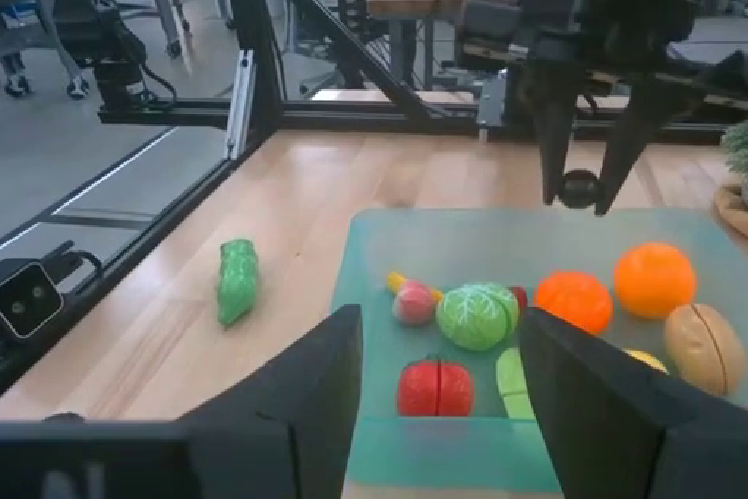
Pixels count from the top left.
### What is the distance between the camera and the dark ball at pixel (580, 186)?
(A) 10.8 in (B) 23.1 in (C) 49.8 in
(A) 10.8 in

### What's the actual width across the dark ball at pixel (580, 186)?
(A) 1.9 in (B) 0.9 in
(B) 0.9 in

